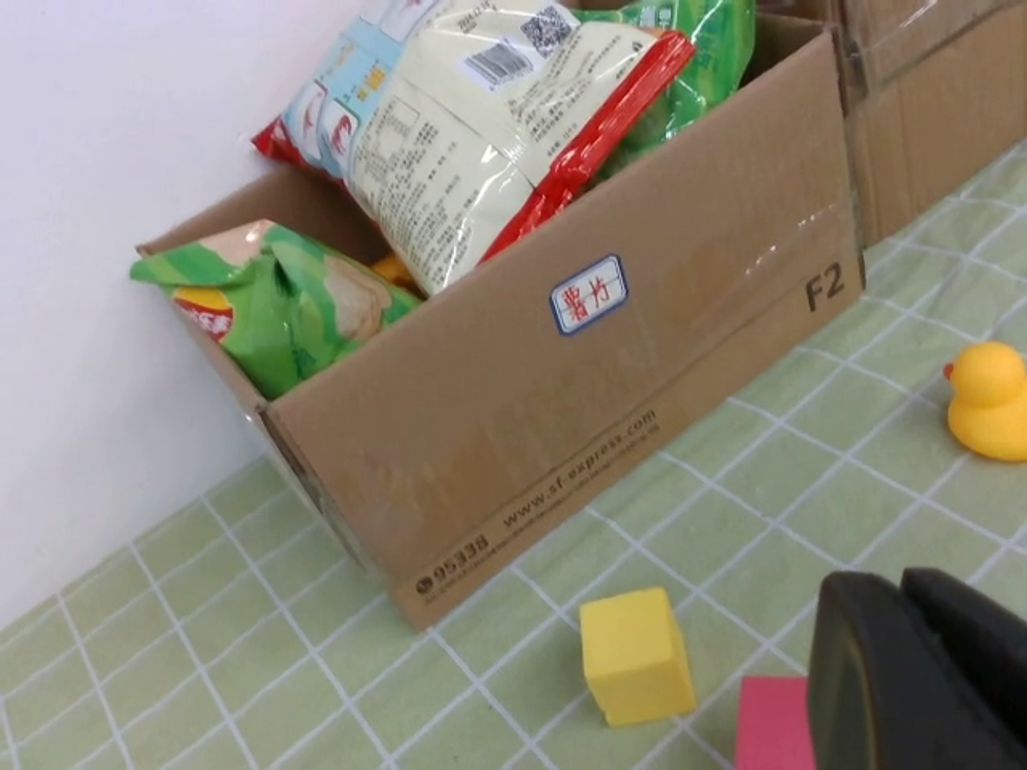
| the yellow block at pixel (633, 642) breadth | 1.6 inches |
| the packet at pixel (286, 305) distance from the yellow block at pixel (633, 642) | 7.7 inches |
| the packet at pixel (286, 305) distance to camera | 16.0 inches |
